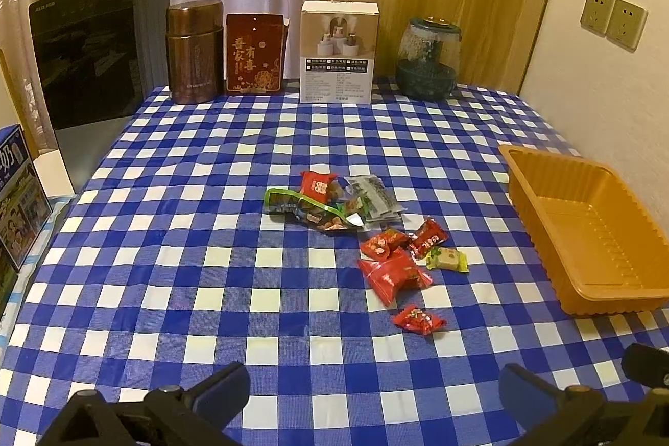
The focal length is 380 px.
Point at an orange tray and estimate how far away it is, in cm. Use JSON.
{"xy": [607, 260], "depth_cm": 45.5}
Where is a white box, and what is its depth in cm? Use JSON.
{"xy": [338, 31], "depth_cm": 56.6}
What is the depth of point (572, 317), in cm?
38.0
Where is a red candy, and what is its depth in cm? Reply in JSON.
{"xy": [431, 234], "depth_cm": 42.9}
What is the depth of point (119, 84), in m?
0.705
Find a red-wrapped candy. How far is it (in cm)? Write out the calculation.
Pixel: (414, 320)
Edge pixels: (400, 312), (436, 330)
Size in pixels = √((436 - 400)² + (330 - 312)²) = 40 px
Actual size ≈ 3.8 cm
Distance from the camera = focal length · actual size / size in pixels = 380 · 3.8 / 40 = 36.1 cm
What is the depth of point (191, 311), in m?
0.329
